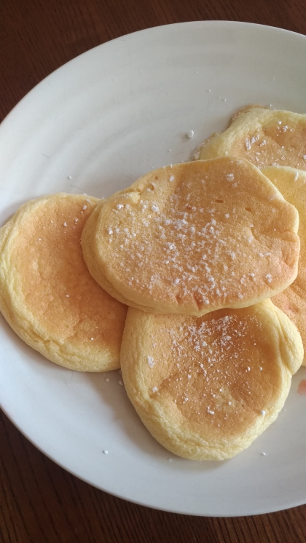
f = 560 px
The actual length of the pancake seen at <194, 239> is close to 11.3 cm.
